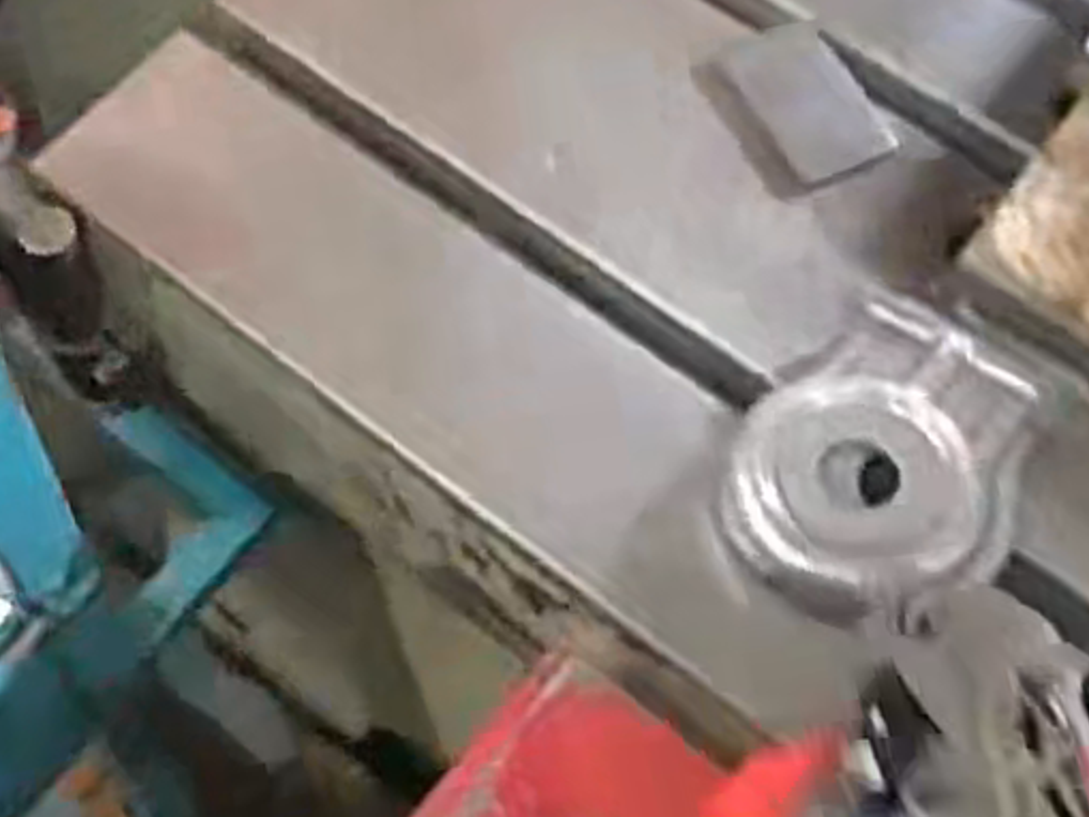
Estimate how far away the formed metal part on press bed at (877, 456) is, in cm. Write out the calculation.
Endpoints: (972, 333), (797, 605)
Actual size ≈ 13.2 cm
Size in the image = √((972 - 797)² + (605 - 333)²) = 323 px
Focal length ≈ 1420 px
Distance = focal length × actual size / size in the image = 1420 × 13.2 / 323 = 58.0 cm
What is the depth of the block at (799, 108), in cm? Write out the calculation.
Endpoints: (765, 29), (842, 183)
Actual size ≈ 8.3 cm
Size in the image = √((842 - 765)² + (183 - 29)²) = 172 px
Distance = focal length × actual size / size in the image = 1420 × 8.3 / 172 = 68.5 cm
